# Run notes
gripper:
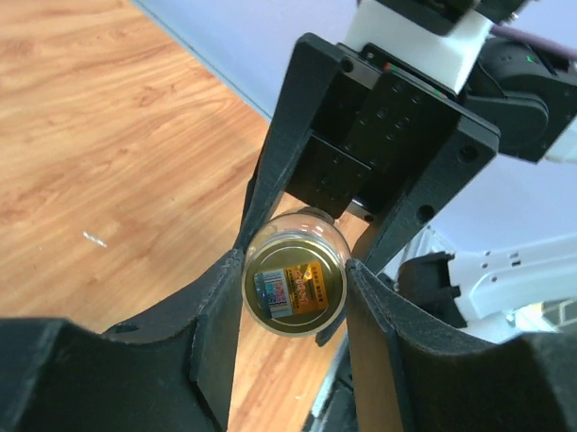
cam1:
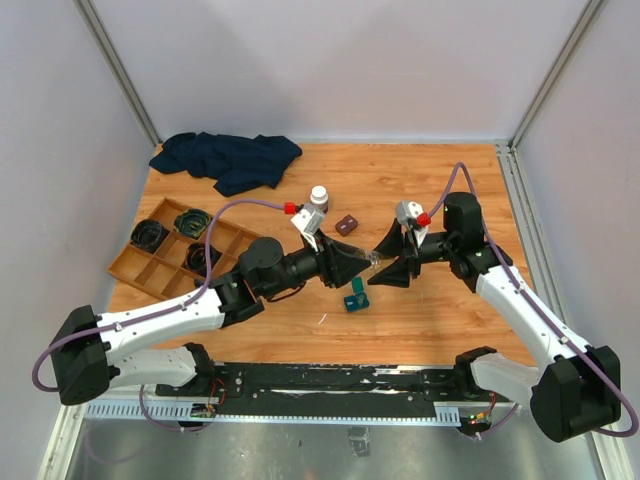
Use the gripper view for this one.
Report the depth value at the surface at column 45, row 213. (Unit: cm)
37.9 centimetres
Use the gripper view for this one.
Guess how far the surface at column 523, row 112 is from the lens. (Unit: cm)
21.2 centimetres
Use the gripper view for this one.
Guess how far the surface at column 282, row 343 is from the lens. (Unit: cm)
42.9 centimetres
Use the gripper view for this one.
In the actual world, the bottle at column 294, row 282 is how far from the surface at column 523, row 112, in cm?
17.8 centimetres
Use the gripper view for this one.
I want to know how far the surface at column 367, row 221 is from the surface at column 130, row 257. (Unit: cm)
27.9 centimetres
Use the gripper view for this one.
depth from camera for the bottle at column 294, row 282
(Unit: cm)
13.7 centimetres
